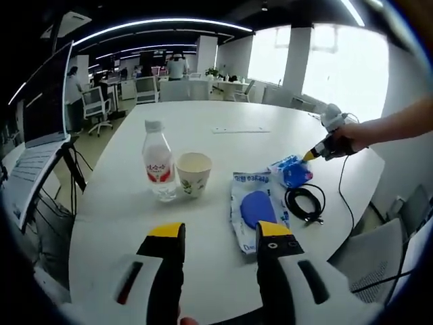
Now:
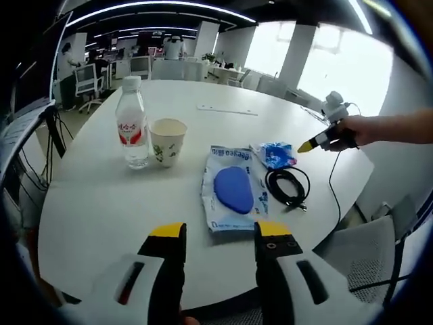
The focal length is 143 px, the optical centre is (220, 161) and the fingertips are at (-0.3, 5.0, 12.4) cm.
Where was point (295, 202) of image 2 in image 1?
[313, 217]
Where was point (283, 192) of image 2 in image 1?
[302, 209]
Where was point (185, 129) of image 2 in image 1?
[211, 163]
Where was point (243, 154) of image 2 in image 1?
[263, 178]
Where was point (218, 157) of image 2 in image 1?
[241, 183]
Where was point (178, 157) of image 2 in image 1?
[205, 188]
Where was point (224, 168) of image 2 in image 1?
[248, 193]
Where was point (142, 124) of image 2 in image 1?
[170, 163]
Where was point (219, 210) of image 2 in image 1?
[247, 233]
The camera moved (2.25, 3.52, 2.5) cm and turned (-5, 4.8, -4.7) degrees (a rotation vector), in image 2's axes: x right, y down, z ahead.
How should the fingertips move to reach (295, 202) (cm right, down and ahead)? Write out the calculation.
Match in image 1: (313, 217)
Lens distortion: too large to triangulate
Depth by eye ~ 26.6 cm
Right of the camera ~ 16.1 cm
Down from the camera ~ 8.9 cm
From the fingertips = (right, down, depth) - fingertips = (16.1, 8.9, 26.6) - (-0.3, 5.0, 12.4) = (16.4, 3.9, 14.2) cm
Between the fingers? no
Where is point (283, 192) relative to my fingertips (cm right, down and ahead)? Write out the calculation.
Match in image 1: (302, 209)
Lens distortion: too large to triangulate
Depth by eye ~ 28.4 cm
Right of the camera ~ 13.7 cm
Down from the camera ~ 6.8 cm
From the fingertips = (right, down, depth) - fingertips = (13.7, 6.8, 28.4) - (-0.3, 5.0, 12.4) = (14.0, 1.8, 16.0) cm
Between the fingers? no
